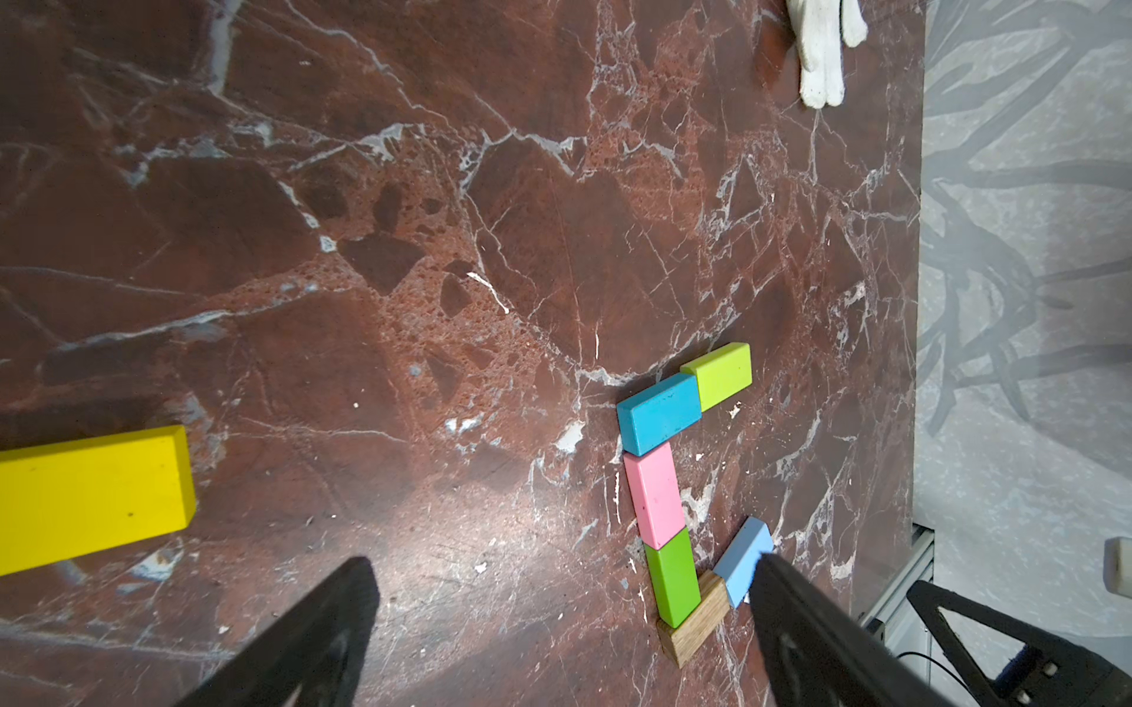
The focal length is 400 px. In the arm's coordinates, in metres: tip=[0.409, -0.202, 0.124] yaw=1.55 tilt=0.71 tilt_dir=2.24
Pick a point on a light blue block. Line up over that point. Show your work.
Light blue block: at (658, 413)
Going straight down, the gripper lands at: (433, 458)
Offset right in the image ≈ 0.134 m
Offset up in the image ≈ 0.009 m
Image right, in the arm's axes = (cos(yaw), sin(yaw)) = (cos(1.55), sin(1.55)) = (0.021, 1.000)
Image up, in the arm's axes = (-sin(yaw), cos(yaw)) = (-1.000, 0.021)
Move = offset right × image right + offset up × image up = 0.134 × (0.021, 1.000) + 0.009 × (-1.000, 0.021) = (-0.006, 0.134) m
New position = tip + move = (0.409, -0.202) + (-0.006, 0.134) = (0.403, -0.068) m
Length of the move = √((-0.006)² + 0.134²) = 0.134 m
Already lined up (within 0.02 m)? 0.134 ≥ 0.02, so no
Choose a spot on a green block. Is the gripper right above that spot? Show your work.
Green block: at (670, 561)
Going straight down, the gripper lands at: (433, 458)
Offset right in the image ≈ 0.150 m
Offset up in the image ≈ -0.085 m
Image right, in the arm's axes = (cos(yaw), sin(yaw)) = (cos(1.55), sin(1.55)) = (0.021, 1.000)
Image up, in the arm's axes = (-sin(yaw), cos(yaw)) = (-1.000, 0.021)
Move = offset right × image right + offset up × image up = 0.150 × (0.021, 1.000) + (-0.085) × (-1.000, 0.021) = (0.088, 0.148) m
New position = tip + move = (0.409, -0.202) + (0.088, 0.148) = (0.497, -0.054) m
Length of the move = √(0.088² + 0.148²) = 0.172 m
Lined up (within 0.02 m)? 0.172 ≥ 0.02, so no
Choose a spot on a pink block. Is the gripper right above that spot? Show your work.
Pink block: at (650, 469)
Going straight down, the gripper lands at: (433, 458)
Offset right in the image ≈ 0.129 m
Offset up in the image ≈ -0.023 m
Image right, in the arm's axes = (cos(yaw), sin(yaw)) = (cos(1.55), sin(1.55)) = (0.021, 1.000)
Image up, in the arm's axes = (-sin(yaw), cos(yaw)) = (-1.000, 0.021)
Move = offset right × image right + offset up × image up = 0.129 × (0.021, 1.000) + (-0.023) × (-1.000, 0.021) = (0.026, 0.129) m
New position = tip + move = (0.409, -0.202) + (0.026, 0.129) = (0.435, -0.073) m
Length of the move = √(0.026² + 0.129²) = 0.132 m
Lined up (within 0.02 m)? 0.132 ≥ 0.02, so no
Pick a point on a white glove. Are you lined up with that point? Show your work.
White glove: at (819, 77)
Going straight down, the gripper lands at: (433, 458)
Offset right in the image ≈ 0.323 m
Offset up in the image ≈ 0.260 m
Image right, in the arm's axes = (cos(yaw), sin(yaw)) = (cos(1.55), sin(1.55)) = (0.021, 1.000)
Image up, in the arm's axes = (-sin(yaw), cos(yaw)) = (-1.000, 0.021)
Move = offset right × image right + offset up × image up = 0.323 × (0.021, 1.000) + 0.260 × (-1.000, 0.021) = (-0.253, 0.328) m
New position = tip + move = (0.409, -0.202) + (-0.253, 0.328) = (0.156, 0.126) m
Length of the move = √((-0.253)² + 0.328²) = 0.414 m
Lined up (within 0.02 m)? 0.414 ≥ 0.02, so no
